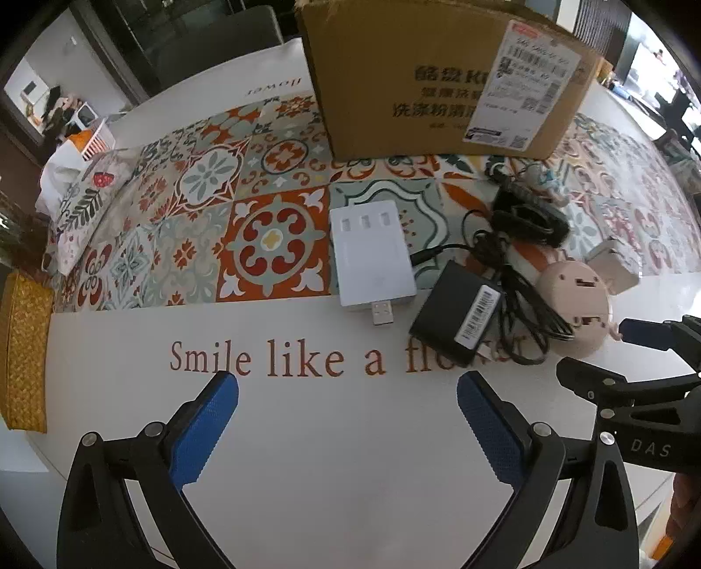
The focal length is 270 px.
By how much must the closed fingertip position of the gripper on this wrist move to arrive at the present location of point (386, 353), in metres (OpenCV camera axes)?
(0.026, 0.002, 0.041)

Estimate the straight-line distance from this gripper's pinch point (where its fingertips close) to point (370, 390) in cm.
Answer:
4.6

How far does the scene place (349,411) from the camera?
16.3 centimetres

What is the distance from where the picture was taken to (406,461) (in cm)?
14.8

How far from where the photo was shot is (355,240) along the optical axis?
18.1 cm

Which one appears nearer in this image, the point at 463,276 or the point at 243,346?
the point at 463,276

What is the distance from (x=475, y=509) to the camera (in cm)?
12.9

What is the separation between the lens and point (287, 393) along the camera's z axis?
17.1 centimetres

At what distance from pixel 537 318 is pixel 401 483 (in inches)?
5.44

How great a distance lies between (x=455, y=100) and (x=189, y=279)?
0.267 meters

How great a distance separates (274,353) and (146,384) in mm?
137

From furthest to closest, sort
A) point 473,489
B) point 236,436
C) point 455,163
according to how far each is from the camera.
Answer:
1. point 455,163
2. point 236,436
3. point 473,489

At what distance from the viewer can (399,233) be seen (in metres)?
0.180

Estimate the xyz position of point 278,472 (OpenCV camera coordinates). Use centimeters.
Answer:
(-4.8, 12.1, 15.5)

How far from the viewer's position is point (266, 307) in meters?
0.192

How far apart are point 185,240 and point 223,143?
0.140 metres

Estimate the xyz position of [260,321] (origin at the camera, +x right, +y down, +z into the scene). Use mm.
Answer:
(-64, 17, 189)

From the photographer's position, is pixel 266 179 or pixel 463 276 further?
pixel 266 179

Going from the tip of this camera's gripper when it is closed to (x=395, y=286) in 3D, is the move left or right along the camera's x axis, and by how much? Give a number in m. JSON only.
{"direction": "right", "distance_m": 0.030}

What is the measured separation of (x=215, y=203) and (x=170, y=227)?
0.196ft

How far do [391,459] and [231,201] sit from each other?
0.253 meters

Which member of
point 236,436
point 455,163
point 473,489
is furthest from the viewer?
point 455,163

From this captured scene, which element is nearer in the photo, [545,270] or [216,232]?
[545,270]

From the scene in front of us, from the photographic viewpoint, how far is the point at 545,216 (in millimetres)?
154

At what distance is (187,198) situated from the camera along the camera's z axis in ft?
0.797

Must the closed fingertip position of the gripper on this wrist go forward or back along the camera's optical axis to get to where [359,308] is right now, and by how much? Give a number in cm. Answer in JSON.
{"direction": "forward", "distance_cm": 4.4}

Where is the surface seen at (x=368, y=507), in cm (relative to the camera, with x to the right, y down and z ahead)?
(1.4, 14.1, 14.0)
